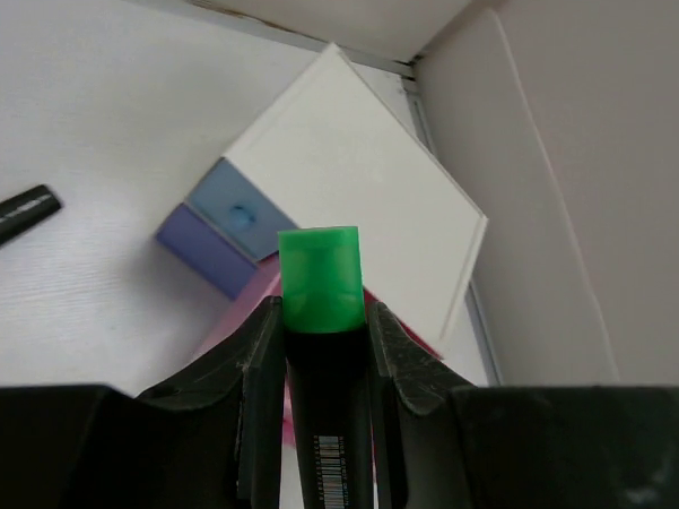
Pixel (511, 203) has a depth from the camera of 653 mm.
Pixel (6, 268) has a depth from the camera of 330 mm.
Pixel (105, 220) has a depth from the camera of 381 mm.
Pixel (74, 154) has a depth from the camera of 382 mm.
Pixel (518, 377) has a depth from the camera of 653 mm.
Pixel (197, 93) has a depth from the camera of 474 mm.
